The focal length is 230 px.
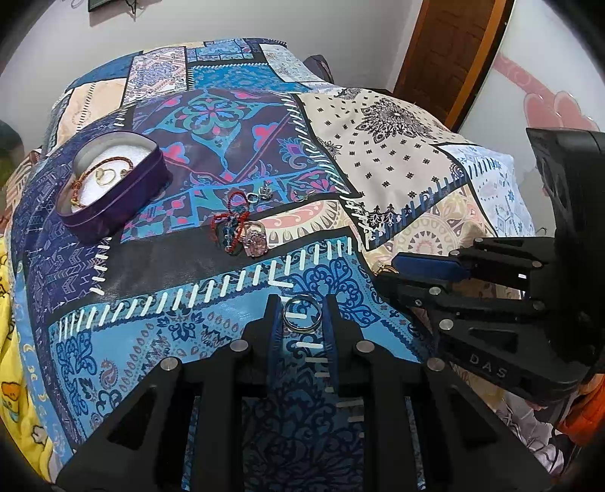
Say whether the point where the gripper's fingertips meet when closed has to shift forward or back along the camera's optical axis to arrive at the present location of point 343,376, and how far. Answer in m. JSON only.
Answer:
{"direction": "back", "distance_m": 0.062}

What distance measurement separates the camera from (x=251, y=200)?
175mm

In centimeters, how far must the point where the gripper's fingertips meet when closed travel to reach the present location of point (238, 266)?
4.6

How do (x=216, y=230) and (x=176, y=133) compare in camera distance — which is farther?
(x=176, y=133)

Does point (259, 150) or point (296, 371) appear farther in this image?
point (259, 150)

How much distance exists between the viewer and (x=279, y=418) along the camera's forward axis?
8.4cm

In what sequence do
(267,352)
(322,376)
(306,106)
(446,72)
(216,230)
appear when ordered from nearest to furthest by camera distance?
(267,352) → (322,376) → (216,230) → (306,106) → (446,72)

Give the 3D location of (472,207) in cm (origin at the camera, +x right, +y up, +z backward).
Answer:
(14.6, 3.1, -16.1)

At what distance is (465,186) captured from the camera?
0.553 feet

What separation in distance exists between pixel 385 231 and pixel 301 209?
2.70 inches

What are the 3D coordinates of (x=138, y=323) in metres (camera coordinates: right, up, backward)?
(-0.092, -0.044, -0.100)

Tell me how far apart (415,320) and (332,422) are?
0.271ft

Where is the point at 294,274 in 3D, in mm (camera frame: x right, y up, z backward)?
(-5, -19, -141)

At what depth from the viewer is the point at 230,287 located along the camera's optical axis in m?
0.130

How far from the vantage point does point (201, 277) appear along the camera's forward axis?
130mm

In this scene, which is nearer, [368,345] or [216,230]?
[368,345]

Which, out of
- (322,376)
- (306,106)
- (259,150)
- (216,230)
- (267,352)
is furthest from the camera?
(306,106)

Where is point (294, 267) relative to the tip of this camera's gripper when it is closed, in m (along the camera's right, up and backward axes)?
(-0.006, 0.020, -0.014)

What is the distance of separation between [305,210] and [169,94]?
0.238 metres

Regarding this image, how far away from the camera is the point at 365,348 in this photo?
7.7 centimetres

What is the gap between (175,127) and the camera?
187 mm

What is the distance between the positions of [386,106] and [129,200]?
29.8cm

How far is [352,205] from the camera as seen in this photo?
192 millimetres

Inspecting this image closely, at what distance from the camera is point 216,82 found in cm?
42.7

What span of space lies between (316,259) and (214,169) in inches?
4.62

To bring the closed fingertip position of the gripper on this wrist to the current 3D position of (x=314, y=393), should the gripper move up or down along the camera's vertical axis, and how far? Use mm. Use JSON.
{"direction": "down", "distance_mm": 38}

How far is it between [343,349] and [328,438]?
49mm
